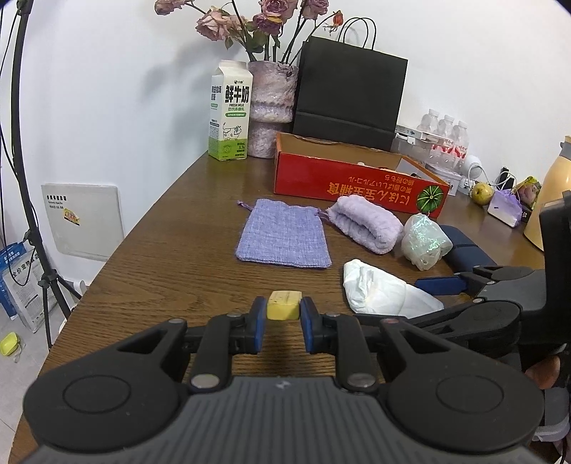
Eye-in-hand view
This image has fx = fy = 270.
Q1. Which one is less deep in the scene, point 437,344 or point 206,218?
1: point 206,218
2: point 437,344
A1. 2

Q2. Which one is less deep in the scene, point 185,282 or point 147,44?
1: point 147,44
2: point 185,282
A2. 2

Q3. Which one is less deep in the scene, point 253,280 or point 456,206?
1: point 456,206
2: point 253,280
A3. 2

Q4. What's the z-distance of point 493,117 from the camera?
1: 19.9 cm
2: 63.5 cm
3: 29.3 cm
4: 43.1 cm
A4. 2

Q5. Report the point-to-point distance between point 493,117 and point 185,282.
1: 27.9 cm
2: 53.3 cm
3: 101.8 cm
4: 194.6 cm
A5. 3

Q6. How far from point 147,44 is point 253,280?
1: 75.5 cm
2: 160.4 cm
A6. 1

